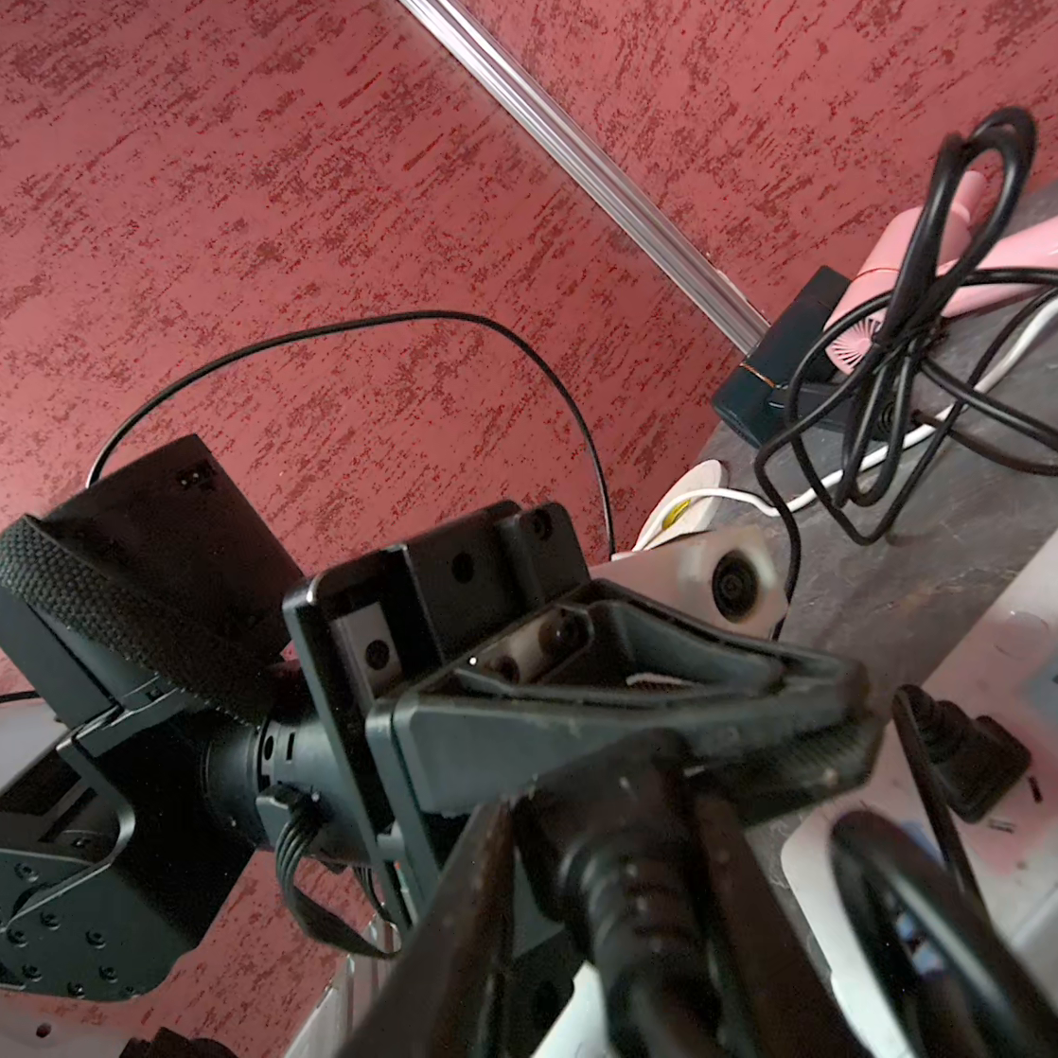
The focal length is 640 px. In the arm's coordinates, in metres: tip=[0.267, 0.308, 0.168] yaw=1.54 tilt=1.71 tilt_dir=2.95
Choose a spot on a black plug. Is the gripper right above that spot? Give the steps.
Black plug: at (623, 876)
Where the gripper would land: below the image
Gap right in the image ≈ 0.010 m
Gap up in the image ≈ -0.018 m (measured in the arm's xy plane; from this camera angle, the point appears above the landing spot)
Image right, in the arm's axes = (cos(yaw), sin(yaw)) = (cos(1.54), sin(1.54)) = (0.031, 1.000)
Image up, in the arm's axes = (-sin(yaw), cos(yaw)) = (-1.000, 0.031)
Move = gap right × image right + gap up × image up = 0.010 × (0.031, 1.000) + (-0.018) × (-1.000, 0.031) = (0.018, 0.009) m
Goal = tip + move = (0.267, 0.308) + (0.018, 0.009) = (0.285, 0.317) m
Length of the move = √(0.018² + 0.009²) = 0.02012 m
Lined up (within 0.02 m)? 0.02012 ≥ 0.02, so no
